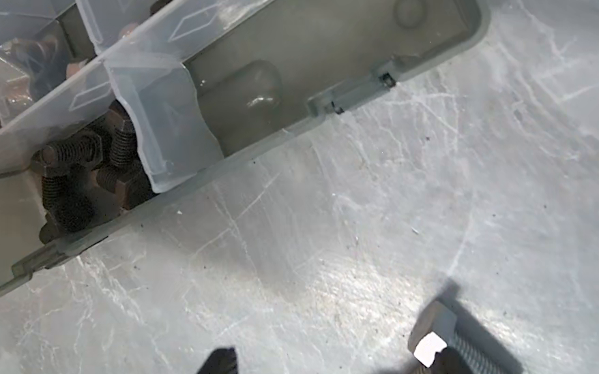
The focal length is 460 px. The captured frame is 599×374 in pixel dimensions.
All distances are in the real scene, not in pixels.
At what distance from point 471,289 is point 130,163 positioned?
0.192 metres

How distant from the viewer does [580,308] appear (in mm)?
197

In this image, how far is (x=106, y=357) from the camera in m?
0.324

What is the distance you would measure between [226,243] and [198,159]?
55mm

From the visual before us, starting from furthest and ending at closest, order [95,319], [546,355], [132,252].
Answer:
[95,319], [132,252], [546,355]

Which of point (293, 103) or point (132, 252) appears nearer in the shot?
point (293, 103)

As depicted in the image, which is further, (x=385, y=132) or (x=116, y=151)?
(x=116, y=151)

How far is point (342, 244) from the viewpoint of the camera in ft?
0.778

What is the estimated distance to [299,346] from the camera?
0.261 m

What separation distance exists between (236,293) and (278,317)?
0.027 metres

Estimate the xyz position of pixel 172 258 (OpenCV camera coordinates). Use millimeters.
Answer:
(-73, 36, 285)

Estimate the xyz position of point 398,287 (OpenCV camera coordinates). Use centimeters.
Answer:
(4.8, 4.4, 23.0)

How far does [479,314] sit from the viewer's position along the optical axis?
215 millimetres

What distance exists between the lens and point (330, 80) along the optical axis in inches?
8.63

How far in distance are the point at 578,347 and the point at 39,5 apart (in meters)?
0.315

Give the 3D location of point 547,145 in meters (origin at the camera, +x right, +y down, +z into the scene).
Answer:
(0.105, -0.017, 0.187)

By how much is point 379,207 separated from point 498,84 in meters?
0.077

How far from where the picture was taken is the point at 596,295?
19.3 centimetres

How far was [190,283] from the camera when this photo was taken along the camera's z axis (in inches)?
11.14

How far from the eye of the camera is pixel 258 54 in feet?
0.762

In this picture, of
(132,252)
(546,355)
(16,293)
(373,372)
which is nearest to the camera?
(546,355)

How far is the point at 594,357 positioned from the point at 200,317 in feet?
0.658

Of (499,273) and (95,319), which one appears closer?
(499,273)
